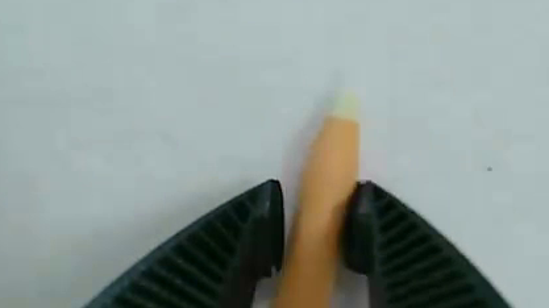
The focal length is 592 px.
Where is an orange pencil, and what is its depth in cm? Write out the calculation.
Pixel: (323, 188)
Edge pixels: (286, 256), (336, 267)
Span in the image = sqrt((336 - 286)^2 + (267 - 256)^2) = 51 px
Physical span: about 1.1 cm
Depth = focal length * physical span / span in the image = 592 * 1.1 / 51 = 12.8 cm
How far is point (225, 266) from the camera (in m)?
0.107
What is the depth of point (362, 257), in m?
0.119
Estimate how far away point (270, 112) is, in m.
0.145
